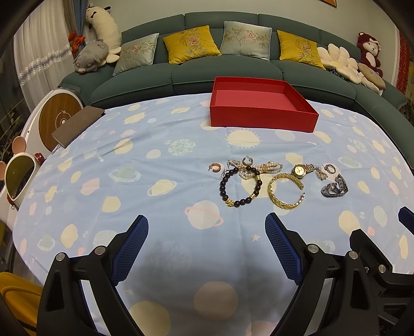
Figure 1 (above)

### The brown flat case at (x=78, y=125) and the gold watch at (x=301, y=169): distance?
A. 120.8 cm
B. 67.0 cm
B

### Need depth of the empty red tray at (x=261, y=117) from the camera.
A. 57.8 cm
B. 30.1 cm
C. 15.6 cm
B

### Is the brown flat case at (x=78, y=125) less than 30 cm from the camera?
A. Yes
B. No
B

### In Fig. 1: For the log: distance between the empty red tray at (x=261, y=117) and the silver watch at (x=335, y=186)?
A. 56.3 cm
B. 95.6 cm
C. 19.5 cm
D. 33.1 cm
C

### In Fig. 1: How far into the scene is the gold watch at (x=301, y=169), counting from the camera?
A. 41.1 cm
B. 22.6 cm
B

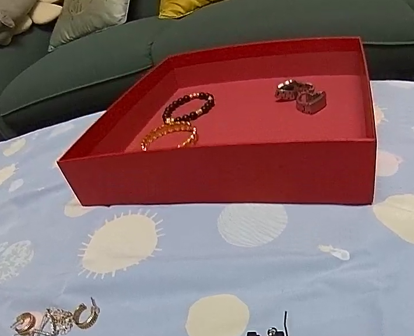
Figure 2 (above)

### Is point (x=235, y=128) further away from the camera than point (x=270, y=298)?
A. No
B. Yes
B

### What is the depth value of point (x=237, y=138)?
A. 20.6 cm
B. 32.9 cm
B

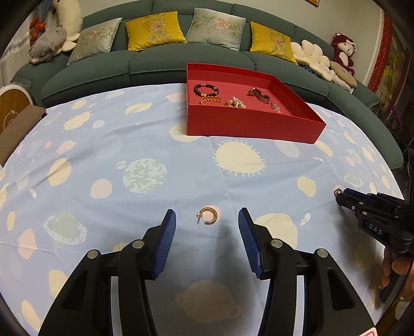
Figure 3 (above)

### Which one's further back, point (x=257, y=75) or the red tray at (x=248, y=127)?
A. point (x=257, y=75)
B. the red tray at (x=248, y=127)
A

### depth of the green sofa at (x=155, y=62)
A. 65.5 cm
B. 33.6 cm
A

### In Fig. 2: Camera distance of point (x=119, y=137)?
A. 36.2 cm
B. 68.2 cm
A

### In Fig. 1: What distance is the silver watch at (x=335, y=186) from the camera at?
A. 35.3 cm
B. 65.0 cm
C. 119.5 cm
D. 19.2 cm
D

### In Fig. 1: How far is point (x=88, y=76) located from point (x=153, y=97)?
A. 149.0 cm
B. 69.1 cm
B

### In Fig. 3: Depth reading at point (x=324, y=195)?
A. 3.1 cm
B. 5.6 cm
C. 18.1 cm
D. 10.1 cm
C

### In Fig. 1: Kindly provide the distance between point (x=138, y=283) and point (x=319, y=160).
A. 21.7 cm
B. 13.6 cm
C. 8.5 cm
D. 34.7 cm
D

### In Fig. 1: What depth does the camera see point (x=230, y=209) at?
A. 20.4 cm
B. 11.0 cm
A

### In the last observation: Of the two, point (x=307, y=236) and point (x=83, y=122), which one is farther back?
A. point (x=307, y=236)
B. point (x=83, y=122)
B

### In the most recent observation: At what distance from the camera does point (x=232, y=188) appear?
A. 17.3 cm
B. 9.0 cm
A

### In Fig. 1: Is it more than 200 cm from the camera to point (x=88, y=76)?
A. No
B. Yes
A

